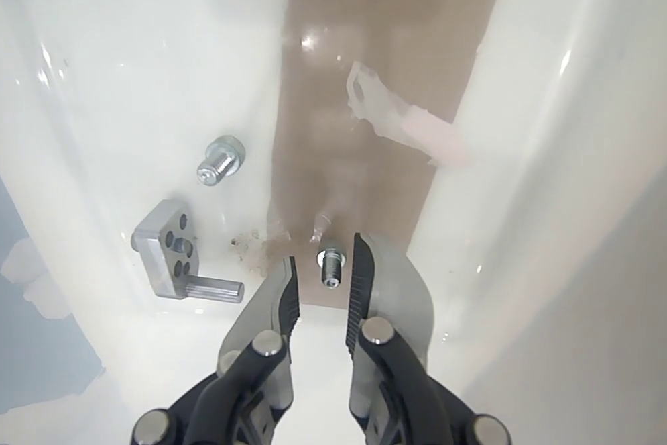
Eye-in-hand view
Edge to edge, the larger bolt @ x=220, y=163 spans 1.3 cm.
From the look of it, the larger bolt @ x=220, y=163 is 10.7 cm from the camera.
As for the white plastic scrap and the small bolt @ x=332, y=270, the farther away is the small bolt.
Seen from the camera, of the pin and the brown card strip the further one is the pin.
